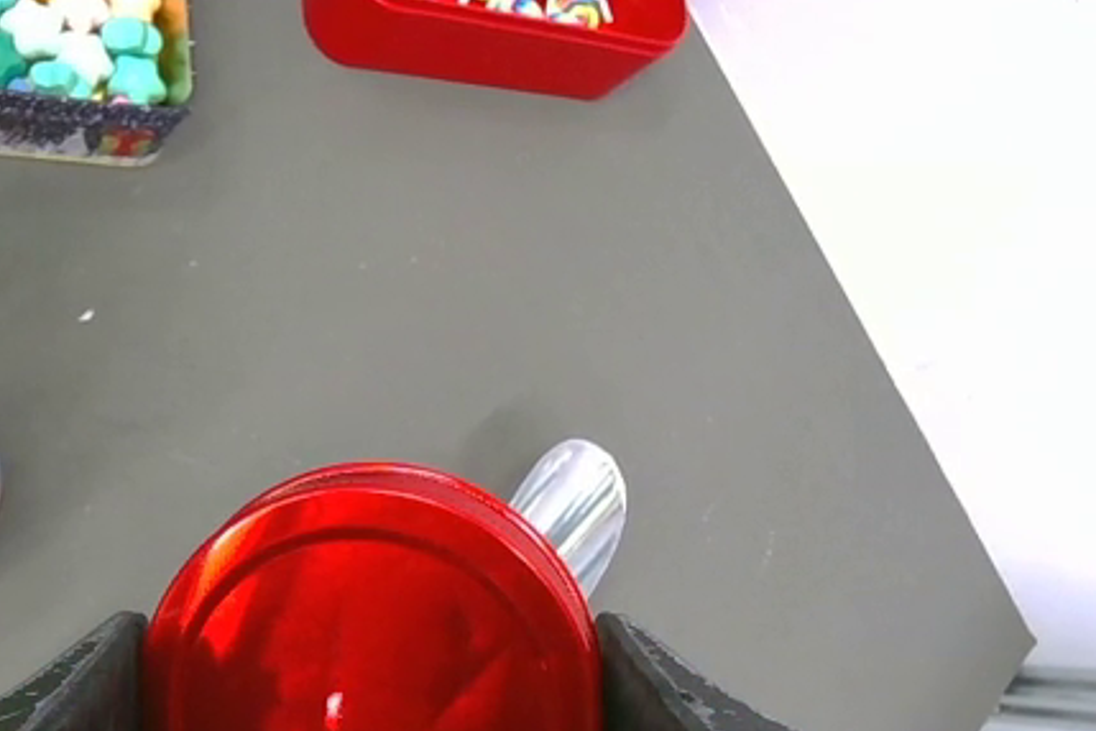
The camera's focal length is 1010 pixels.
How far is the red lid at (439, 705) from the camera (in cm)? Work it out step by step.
Actual size ≈ 5.9 cm
Edges: (144, 705), (599, 705)
Size in pixels = 599 - 144 = 455 px
Distance = focal length · actual size / size in pixels = 1010 · 5.9 / 455 = 13.1 cm
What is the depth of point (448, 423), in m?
0.481
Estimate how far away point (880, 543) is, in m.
0.618
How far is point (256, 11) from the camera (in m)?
0.454
